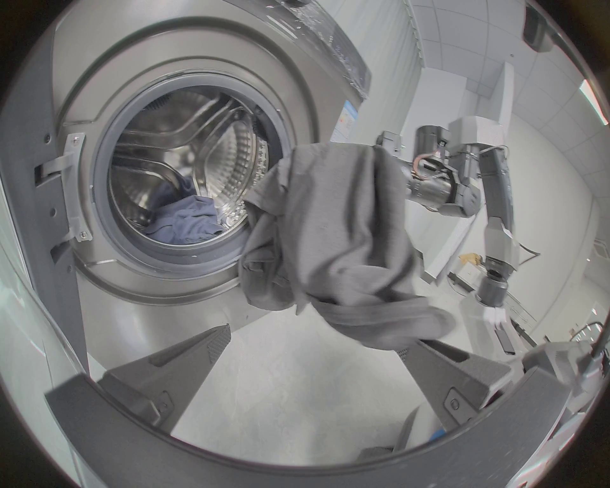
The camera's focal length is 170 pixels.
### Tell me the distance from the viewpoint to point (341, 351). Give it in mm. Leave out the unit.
554

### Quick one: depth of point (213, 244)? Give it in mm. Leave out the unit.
338

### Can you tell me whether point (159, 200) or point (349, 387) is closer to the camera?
point (159, 200)

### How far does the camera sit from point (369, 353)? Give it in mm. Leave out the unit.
582

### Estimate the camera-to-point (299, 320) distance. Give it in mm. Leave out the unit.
627

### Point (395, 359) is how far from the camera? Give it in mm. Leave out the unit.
581

